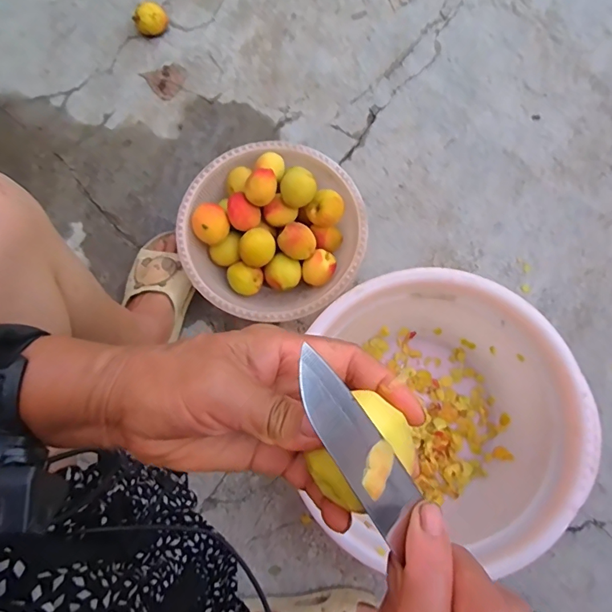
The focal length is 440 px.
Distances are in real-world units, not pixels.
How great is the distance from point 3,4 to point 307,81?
0.584 m

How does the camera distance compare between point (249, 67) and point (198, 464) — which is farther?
point (249, 67)

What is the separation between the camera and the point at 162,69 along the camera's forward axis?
80.0 cm

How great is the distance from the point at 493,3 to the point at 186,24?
57.3 centimetres

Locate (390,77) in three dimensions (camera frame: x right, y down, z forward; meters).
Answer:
(0.152, -0.412, 0.797)

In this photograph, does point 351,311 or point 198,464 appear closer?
point 198,464

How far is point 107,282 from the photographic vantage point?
72.7cm

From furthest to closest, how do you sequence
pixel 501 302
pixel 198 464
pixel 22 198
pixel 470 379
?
1. pixel 470 379
2. pixel 501 302
3. pixel 22 198
4. pixel 198 464

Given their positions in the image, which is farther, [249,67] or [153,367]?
[249,67]

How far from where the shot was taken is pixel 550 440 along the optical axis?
1.883 feet

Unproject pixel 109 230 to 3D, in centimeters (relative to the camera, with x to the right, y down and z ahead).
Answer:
(-32.7, -12.6, 73.9)

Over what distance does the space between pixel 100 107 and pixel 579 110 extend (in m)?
0.844

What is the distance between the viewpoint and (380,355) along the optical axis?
0.690 metres

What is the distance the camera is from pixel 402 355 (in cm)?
68.9

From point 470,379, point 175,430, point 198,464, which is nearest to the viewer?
point 175,430

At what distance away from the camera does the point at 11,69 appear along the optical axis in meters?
0.794

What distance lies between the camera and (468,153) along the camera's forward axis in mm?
763

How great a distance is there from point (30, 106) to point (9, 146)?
0.083 m

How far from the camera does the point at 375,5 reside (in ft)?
2.720

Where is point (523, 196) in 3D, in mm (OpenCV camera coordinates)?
(366, -184, 746)

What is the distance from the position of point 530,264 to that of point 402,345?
0.256 meters

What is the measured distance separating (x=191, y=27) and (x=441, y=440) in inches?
33.19

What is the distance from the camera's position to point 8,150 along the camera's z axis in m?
0.759
